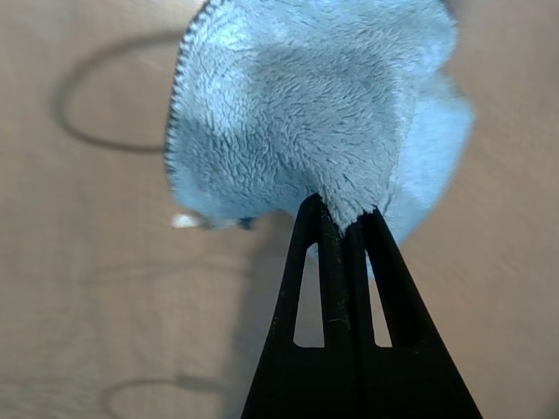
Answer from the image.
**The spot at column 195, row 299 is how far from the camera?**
~38.8 centimeters

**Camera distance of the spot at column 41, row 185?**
~33.4 centimeters

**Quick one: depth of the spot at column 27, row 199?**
~33.9 centimeters

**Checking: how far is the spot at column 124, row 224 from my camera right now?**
~35.1 centimeters

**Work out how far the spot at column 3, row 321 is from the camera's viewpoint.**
~40.0 centimeters

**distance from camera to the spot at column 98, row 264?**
~36.9 centimeters

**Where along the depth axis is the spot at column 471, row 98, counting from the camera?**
~30.2 centimeters

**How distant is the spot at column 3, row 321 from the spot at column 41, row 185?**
~14.8 centimeters

